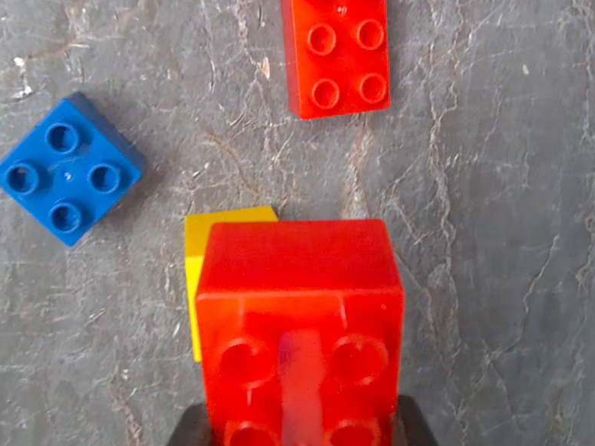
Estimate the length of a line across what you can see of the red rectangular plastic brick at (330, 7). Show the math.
Physical span ≈ 3.4 cm
Edges: (282, 10), (386, 4)
Apparent span = √((386 - 282)² + (10 - 4)²) = 104 px
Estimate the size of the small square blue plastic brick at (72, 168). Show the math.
Physical span ≈ 3.5 cm
Edges: (28, 212), (113, 128)
Apparent span = √((113 - 28)² + (212 - 128)²) = 120 px
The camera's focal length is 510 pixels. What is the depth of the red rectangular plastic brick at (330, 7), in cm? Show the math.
Distance from the camera = focal length · physical span / apparent span = 510 · 3.4 / 104 = 16.7 cm
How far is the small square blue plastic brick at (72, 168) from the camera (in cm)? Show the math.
Distance from the camera = focal length · physical span / apparent span = 510 · 3.5 / 120 = 14.9 cm
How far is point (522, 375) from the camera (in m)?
0.234
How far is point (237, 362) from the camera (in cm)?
8.2
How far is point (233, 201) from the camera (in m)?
0.189
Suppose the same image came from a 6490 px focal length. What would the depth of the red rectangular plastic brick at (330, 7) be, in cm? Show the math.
Distance from the camera = focal length · physical span / apparent span = 6490 · 3.4 / 104 = 212.2 cm
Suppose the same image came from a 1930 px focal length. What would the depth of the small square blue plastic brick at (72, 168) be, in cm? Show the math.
Distance from the camera = focal length · physical span / apparent span = 1930 · 3.5 / 120 = 56.3 cm
